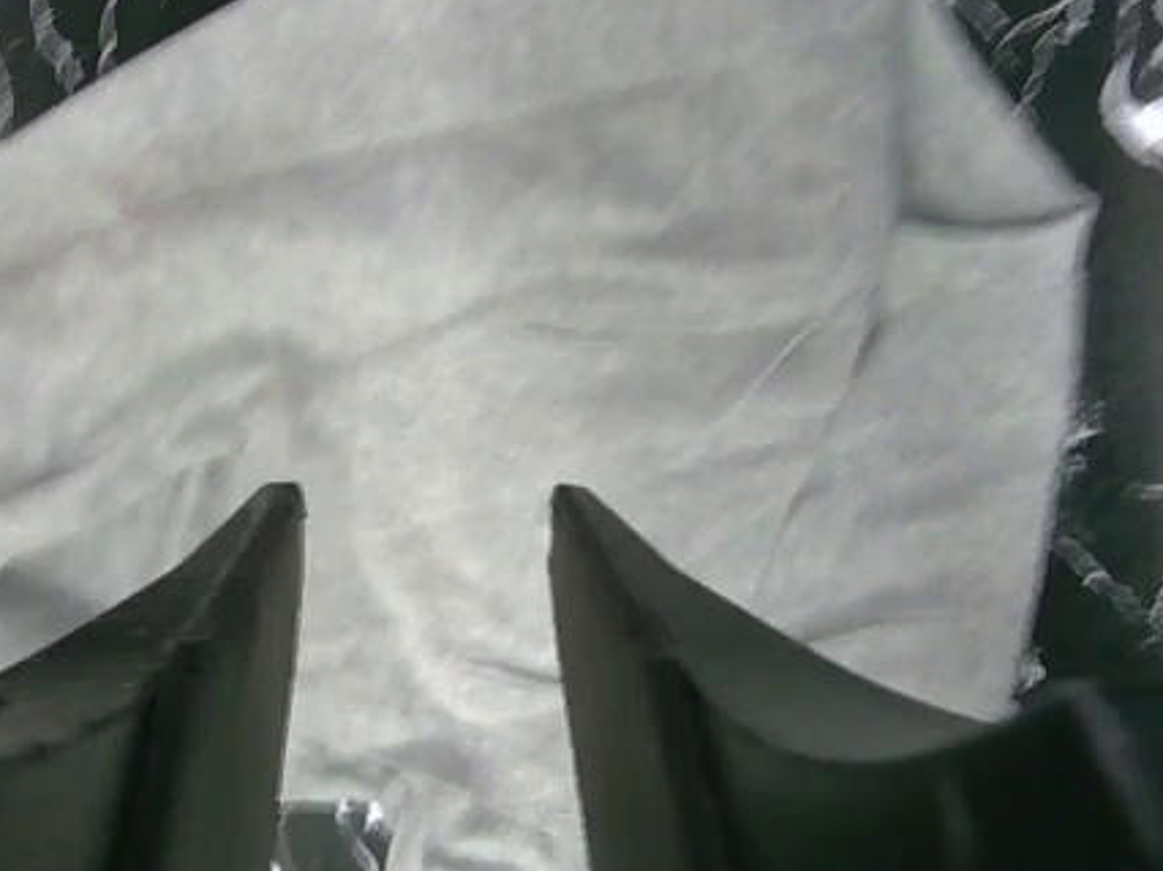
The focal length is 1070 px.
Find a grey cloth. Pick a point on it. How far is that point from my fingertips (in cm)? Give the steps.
Where the fingertips would meet: pixel (420, 507), depth ≈ 14.9 cm
Grey cloth: pixel (614, 178), depth ≈ 30.6 cm
Ahead = object depth − fingertip depth = 30.6 − 14.9 = 15.7 cm
Right of the fingertips ≈ 5.4 cm
Down from the fingertips ≈ -7.4 cm
Total distance = √(ahead² + right² + down²) = √(15.7² + 5.4² + (-7.4)²) = 18.2 cm
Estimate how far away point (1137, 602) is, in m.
0.292
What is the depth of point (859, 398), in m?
0.301
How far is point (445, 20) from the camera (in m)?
0.311
